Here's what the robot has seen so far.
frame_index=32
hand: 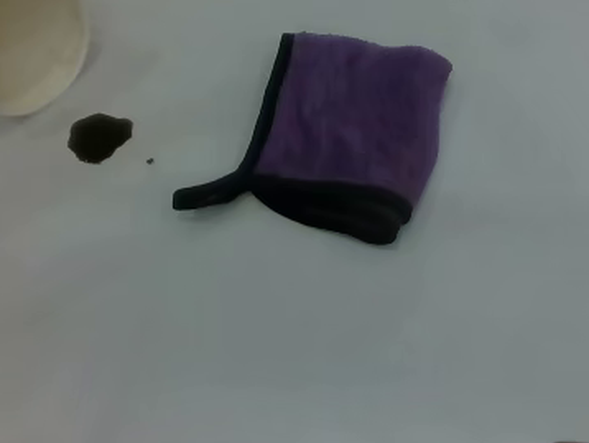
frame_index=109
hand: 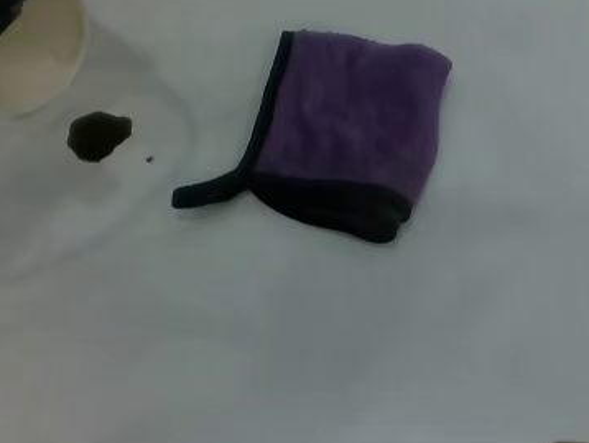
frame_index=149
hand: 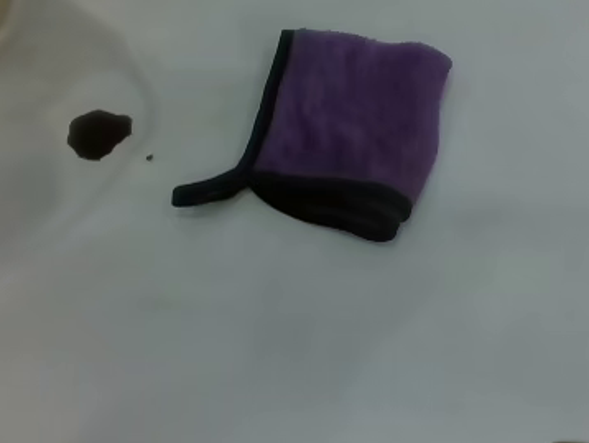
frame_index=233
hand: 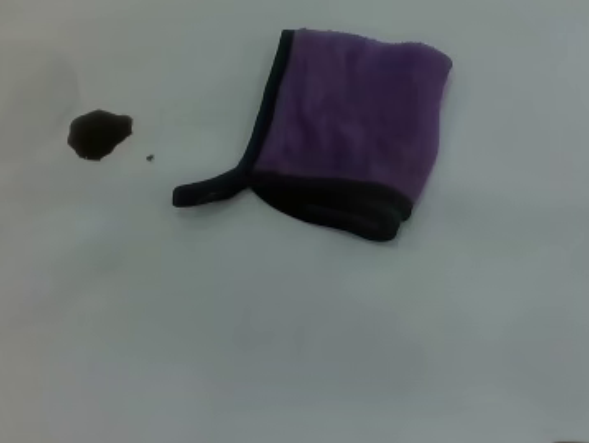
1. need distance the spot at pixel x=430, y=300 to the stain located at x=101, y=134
about 22.9 cm
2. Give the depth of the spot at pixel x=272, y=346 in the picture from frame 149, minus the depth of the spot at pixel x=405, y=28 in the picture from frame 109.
-10.9 cm
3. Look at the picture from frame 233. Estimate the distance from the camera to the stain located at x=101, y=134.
about 61.8 cm
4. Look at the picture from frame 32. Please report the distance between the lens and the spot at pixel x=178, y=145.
about 60.9 cm
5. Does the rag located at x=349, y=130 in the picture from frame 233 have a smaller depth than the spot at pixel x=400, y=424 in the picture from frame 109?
no
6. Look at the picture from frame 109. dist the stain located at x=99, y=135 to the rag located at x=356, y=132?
about 15.9 cm
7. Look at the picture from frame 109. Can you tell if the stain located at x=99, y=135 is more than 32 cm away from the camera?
yes
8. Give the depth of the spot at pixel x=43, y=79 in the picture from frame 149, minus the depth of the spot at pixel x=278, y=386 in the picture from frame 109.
12.5 cm
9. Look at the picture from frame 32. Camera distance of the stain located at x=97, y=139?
about 61.7 cm
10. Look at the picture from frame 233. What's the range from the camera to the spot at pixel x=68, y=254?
about 57.4 cm
